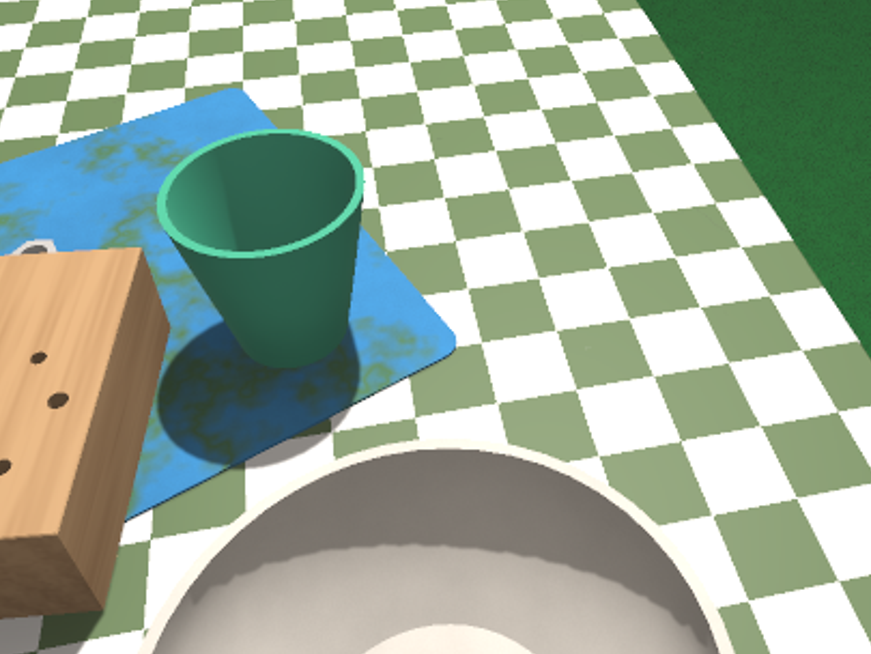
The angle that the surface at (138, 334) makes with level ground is 90 degrees.
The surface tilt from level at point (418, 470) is 77 degrees.
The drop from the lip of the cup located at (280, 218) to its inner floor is 75 millimeters.
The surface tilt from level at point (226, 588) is 70 degrees.
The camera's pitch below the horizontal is 47 degrees.
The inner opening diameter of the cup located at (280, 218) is 73 millimeters.
